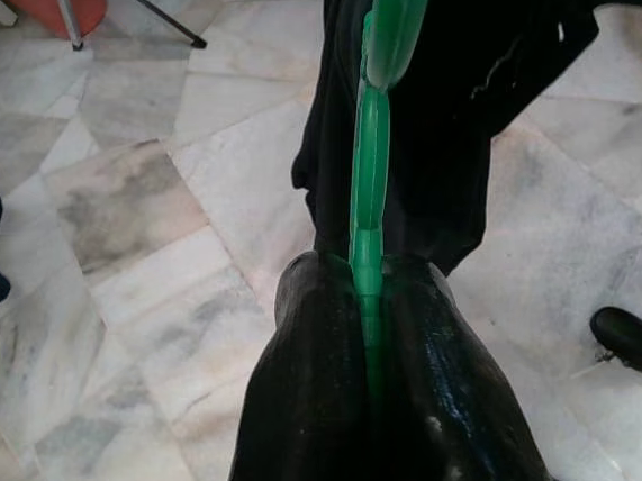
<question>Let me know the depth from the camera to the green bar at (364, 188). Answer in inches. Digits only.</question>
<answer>3.5</answer>
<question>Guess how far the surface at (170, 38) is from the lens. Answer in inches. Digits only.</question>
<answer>43.7</answer>
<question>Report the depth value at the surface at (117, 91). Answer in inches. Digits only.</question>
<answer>43.0</answer>
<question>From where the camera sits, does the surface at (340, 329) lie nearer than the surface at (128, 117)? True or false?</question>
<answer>True.</answer>
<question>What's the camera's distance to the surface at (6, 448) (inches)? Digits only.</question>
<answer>33.6</answer>
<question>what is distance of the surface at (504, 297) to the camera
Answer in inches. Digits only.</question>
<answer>29.6</answer>
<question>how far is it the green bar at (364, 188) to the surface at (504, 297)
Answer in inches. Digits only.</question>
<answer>29.0</answer>
